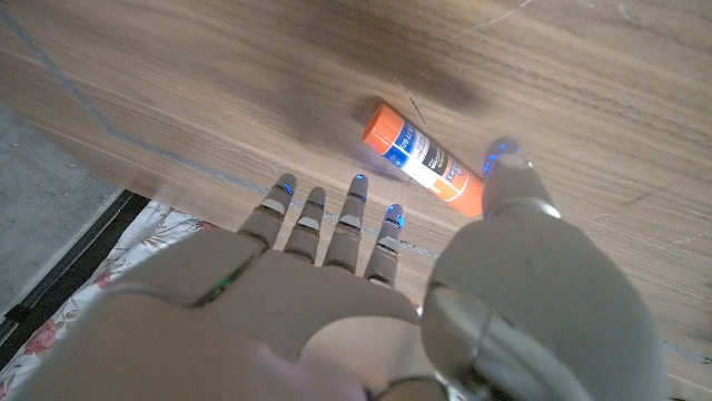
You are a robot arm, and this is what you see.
> Looking at this photo, is the glue stick at (423,162) farther from the camera than the point at (85,18)?
A) No B) Yes
A
> what is distance of the point at (653,295) to the camera
A) 0.246 m B) 0.118 m C) 0.082 m D) 0.171 m
A
> How far is it from the point at (86,143) over to the glue stick at (423,162)?
A) 0.546 m B) 0.912 m
A
> If you measured from the camera, would the point at (506,109) or the point at (86,143) be closer?
A) the point at (506,109) B) the point at (86,143)
A
> How much is the distance from the point at (85,18) to the point at (128,225)?
A) 0.257 m B) 0.362 m C) 0.509 m
C
> Of the point at (128,225) and the point at (266,153), which sits deeper in the scene?
A) the point at (128,225) B) the point at (266,153)
A
